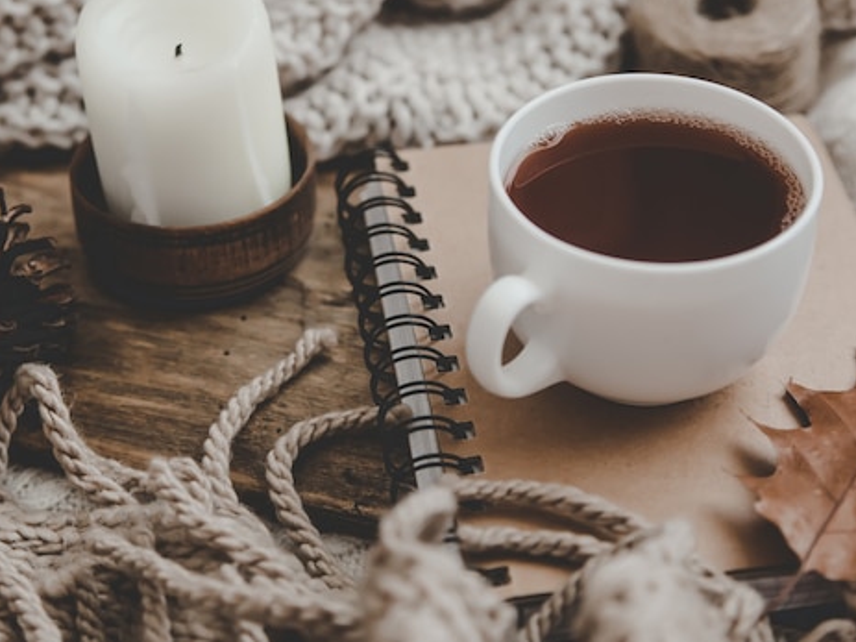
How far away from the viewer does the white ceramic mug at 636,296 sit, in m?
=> 0.515
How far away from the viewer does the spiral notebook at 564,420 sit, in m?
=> 0.558
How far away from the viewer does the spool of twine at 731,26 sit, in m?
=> 0.669
